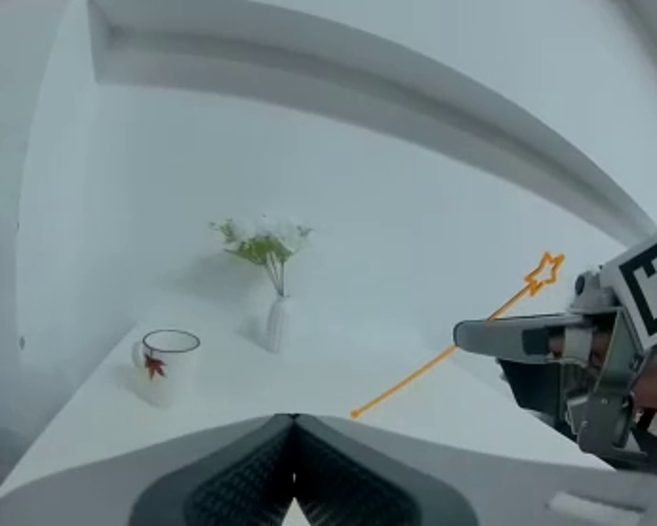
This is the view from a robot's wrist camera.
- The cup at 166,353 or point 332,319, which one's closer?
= cup at 166,353
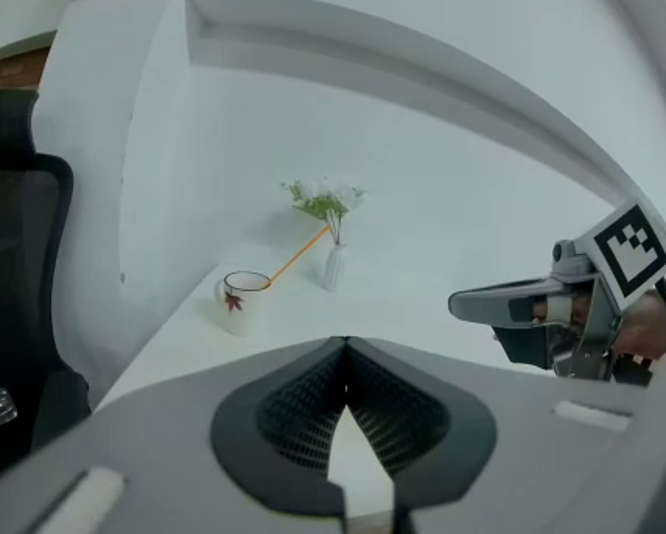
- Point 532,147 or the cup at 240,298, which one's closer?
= cup at 240,298
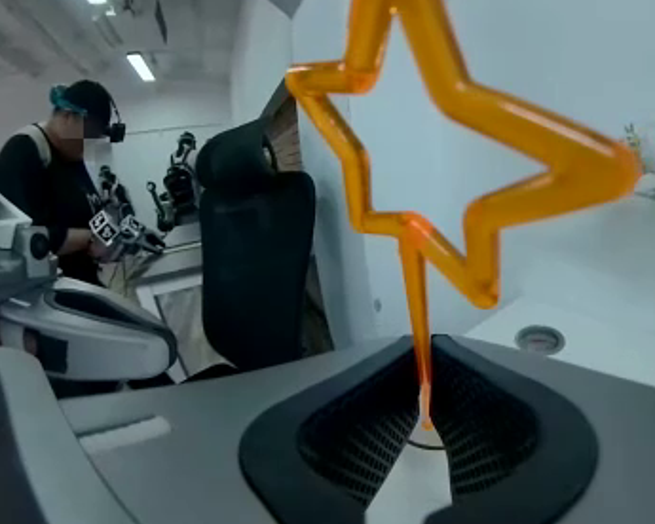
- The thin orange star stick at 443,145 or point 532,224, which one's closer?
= point 532,224
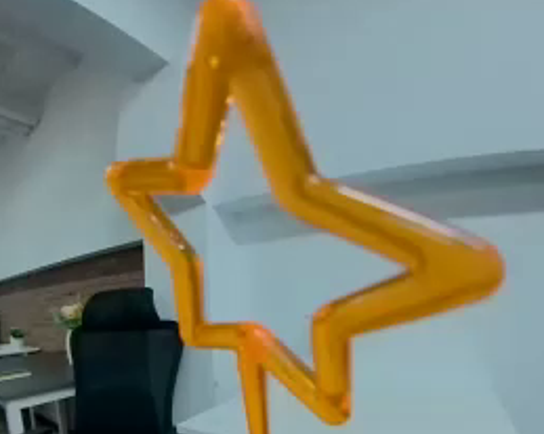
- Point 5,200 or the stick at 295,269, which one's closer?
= stick at 295,269
